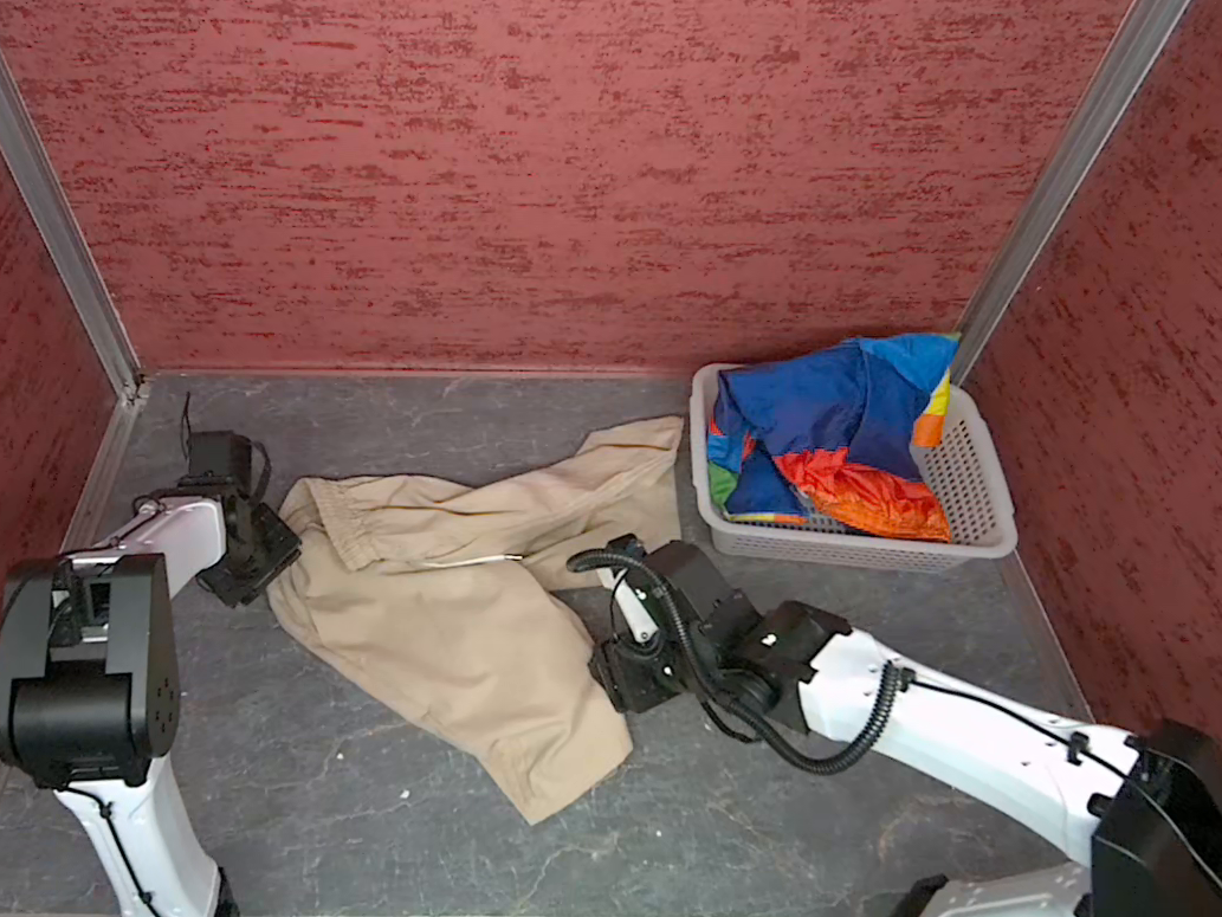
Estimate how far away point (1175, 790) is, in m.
0.48
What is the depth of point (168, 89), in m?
0.94
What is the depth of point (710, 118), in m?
0.96
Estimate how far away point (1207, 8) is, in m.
0.84
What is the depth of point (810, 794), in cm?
87.2
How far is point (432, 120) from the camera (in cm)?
96.6
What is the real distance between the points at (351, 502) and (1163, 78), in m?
0.98
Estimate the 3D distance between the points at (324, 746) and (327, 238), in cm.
61.5
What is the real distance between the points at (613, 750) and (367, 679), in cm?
27.3
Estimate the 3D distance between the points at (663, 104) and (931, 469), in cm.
57.7
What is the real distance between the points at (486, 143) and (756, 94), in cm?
30.3
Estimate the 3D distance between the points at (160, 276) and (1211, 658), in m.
1.25
